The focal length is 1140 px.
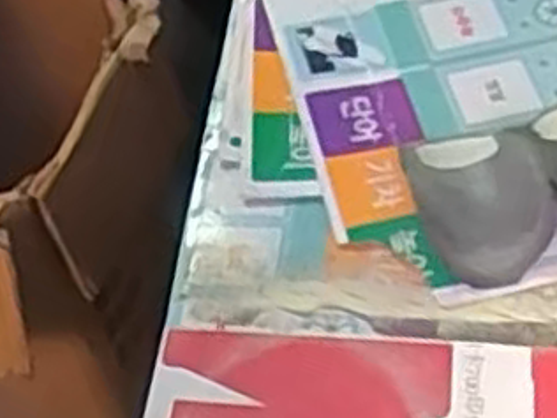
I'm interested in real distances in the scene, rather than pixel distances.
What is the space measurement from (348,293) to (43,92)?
748 millimetres

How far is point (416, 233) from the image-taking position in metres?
0.878

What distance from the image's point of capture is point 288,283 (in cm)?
87.4

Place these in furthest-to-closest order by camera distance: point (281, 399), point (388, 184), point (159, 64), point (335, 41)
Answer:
point (159, 64) → point (335, 41) → point (388, 184) → point (281, 399)

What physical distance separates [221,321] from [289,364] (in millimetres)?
67

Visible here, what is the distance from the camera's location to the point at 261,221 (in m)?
0.927

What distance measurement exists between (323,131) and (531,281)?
23.2 centimetres

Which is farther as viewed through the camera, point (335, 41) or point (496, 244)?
point (335, 41)

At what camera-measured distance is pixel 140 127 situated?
1465 mm

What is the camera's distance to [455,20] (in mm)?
1048

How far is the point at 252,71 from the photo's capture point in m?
1.023

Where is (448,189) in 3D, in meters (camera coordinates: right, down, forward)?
(0.135, -0.015, 0.905)

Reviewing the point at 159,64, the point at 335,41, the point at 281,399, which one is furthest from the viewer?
the point at 159,64

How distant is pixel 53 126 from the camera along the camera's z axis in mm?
1479

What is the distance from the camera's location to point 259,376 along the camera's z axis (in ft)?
2.705

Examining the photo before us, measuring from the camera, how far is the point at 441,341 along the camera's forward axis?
2.719ft

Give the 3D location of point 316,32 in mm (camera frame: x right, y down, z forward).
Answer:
(35, -162, 1048)

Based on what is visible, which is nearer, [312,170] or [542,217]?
[542,217]

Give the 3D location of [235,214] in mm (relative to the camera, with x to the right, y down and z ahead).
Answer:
(-36, 4, 941)

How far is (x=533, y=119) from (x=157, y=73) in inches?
24.08

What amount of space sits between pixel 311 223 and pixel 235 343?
0.129 metres

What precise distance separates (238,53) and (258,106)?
2.86 inches

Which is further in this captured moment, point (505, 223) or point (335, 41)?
point (335, 41)
